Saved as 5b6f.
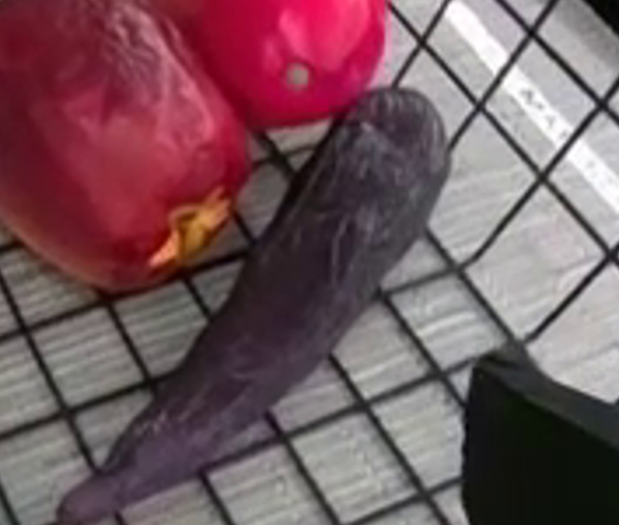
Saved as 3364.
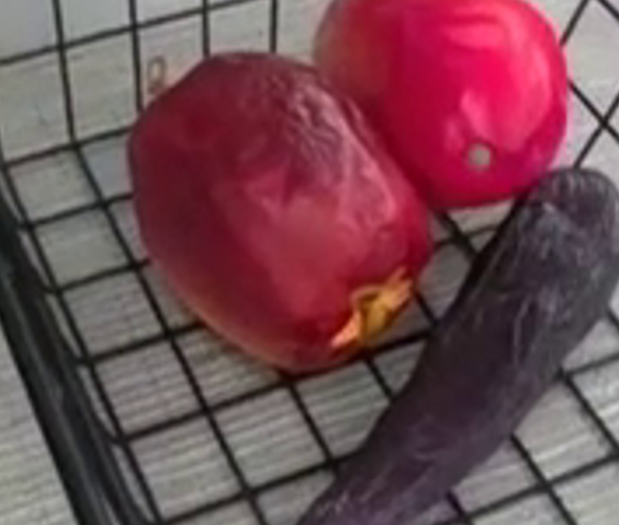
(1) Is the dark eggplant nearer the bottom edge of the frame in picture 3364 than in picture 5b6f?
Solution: Yes
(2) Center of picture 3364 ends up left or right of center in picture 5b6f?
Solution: Left
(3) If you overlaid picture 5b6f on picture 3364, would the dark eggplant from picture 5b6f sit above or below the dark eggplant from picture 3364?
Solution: Above
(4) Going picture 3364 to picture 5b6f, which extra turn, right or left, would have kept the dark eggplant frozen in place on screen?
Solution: Left
